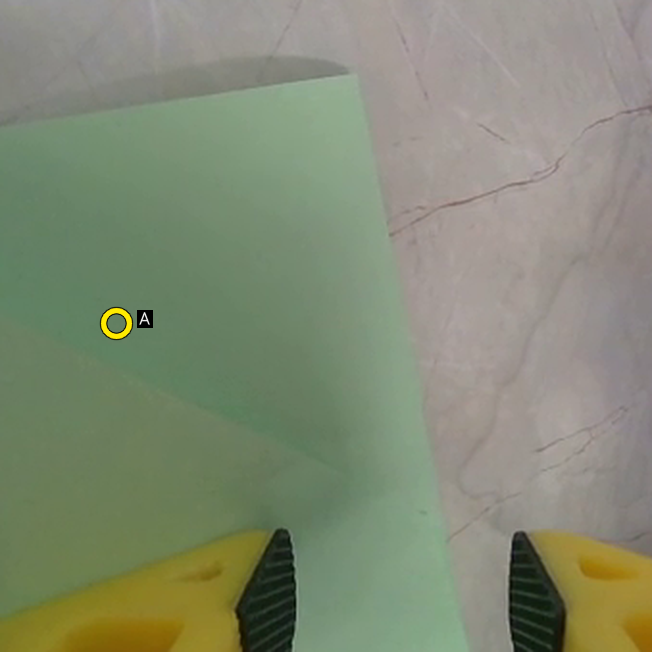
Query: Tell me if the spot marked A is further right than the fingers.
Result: no
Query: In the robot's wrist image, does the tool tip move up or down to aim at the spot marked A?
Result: up
